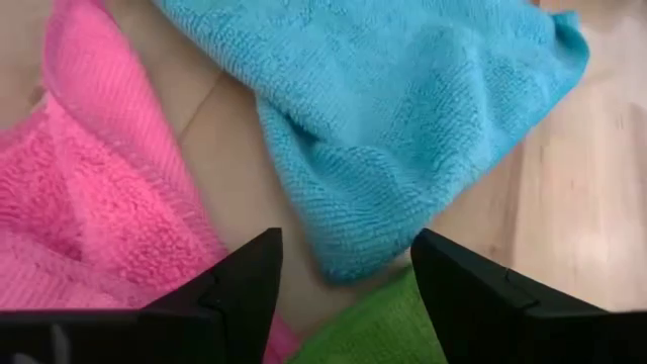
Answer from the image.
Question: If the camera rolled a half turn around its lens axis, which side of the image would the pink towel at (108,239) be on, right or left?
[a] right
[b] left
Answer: a

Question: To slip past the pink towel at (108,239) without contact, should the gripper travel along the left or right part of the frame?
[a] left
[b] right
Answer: b

